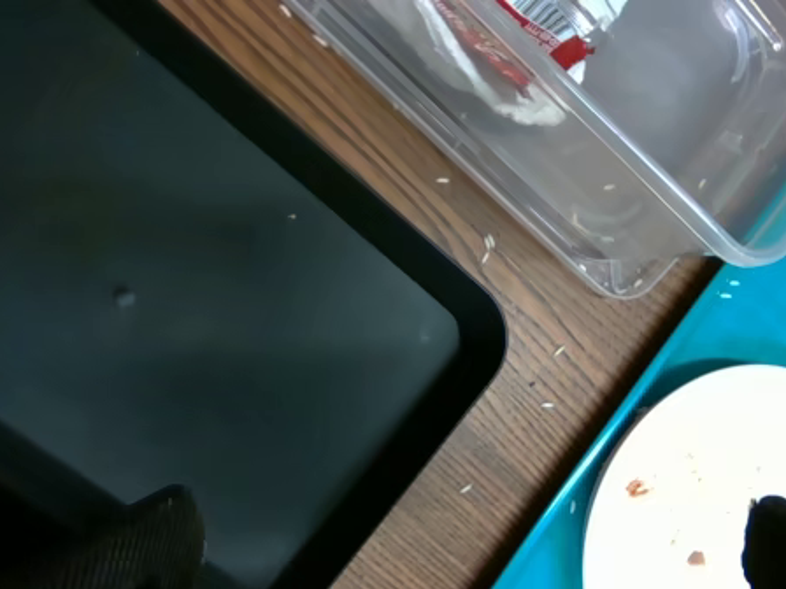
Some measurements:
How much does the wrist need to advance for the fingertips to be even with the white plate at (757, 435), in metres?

Approx. 0.171 metres.

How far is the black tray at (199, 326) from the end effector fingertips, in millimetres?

The gap is 187 millimetres.

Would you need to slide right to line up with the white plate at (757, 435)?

Yes

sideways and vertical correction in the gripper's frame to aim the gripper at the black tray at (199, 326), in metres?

Go 0.116 metres left and 0.037 metres down.

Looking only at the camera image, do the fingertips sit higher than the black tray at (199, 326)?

No.

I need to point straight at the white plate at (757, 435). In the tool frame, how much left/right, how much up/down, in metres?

You'd move 0.149 metres right and 0.116 metres down.

